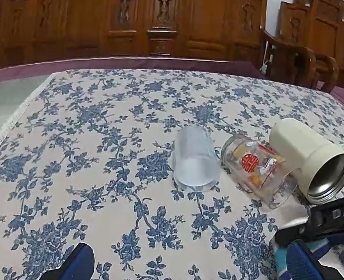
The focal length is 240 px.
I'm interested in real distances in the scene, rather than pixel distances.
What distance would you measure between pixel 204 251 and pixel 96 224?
4.95 inches

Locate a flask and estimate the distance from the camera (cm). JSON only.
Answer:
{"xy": [308, 160], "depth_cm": 28.1}

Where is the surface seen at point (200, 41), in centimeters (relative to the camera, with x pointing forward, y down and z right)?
(128.8, -56.6, 15.4)

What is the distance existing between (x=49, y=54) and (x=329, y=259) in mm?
1529

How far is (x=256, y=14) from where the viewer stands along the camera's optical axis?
4.058 ft

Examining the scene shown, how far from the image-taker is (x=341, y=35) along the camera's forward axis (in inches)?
49.32

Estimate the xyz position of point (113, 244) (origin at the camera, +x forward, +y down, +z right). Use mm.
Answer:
(235, 109, -65)

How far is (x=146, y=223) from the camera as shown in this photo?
0.855ft

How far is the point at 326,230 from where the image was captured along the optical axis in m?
0.132

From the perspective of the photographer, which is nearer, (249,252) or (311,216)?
(311,216)

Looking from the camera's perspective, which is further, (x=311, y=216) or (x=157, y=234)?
(x=157, y=234)

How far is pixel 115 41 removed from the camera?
4.127 feet

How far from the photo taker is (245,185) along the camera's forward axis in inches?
12.82

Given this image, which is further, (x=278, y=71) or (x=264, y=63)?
(x=264, y=63)

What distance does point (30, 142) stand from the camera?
377 mm

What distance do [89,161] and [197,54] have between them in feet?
3.709

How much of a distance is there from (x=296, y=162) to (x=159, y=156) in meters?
0.203

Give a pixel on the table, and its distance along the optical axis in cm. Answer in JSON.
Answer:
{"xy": [152, 262], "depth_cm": 22.0}

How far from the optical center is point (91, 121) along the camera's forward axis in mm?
441
